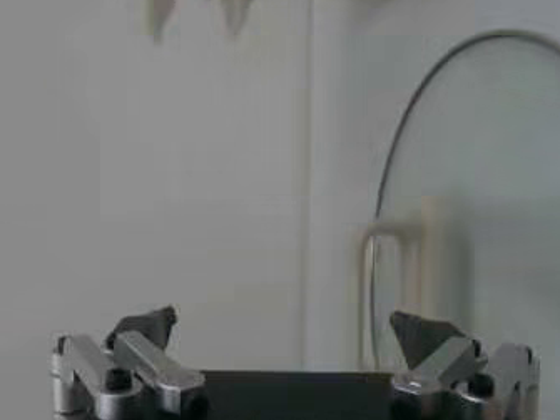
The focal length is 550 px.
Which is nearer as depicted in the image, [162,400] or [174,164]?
[162,400]

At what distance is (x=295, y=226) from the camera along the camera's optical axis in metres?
0.716

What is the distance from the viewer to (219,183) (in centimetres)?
70.0

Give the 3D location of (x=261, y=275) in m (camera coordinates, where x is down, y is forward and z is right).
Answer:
(0.083, 0.710, -0.024)

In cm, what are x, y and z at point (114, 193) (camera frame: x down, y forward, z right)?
(-2.1, 67.9, -20.7)

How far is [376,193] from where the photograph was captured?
0.462 meters

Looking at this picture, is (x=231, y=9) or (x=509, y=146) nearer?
(x=509, y=146)

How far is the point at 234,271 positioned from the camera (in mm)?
704

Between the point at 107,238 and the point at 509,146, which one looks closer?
the point at 509,146

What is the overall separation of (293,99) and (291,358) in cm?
33.4

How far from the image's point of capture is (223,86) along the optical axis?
701 millimetres

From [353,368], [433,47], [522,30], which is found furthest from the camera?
[353,368]

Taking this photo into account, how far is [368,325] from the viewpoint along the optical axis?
0.479 m

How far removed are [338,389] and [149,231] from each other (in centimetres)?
55.0

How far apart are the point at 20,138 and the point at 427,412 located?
635mm

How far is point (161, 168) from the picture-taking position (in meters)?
0.688

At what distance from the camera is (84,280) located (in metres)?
0.674

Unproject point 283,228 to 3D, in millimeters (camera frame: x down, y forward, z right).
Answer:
(23, 714, 3)

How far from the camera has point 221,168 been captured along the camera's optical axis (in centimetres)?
70.1

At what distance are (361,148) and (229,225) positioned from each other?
0.842ft

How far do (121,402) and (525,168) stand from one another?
214mm

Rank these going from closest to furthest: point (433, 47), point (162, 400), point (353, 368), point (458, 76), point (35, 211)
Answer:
1. point (162, 400)
2. point (458, 76)
3. point (433, 47)
4. point (353, 368)
5. point (35, 211)

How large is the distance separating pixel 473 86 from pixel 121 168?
0.480 m
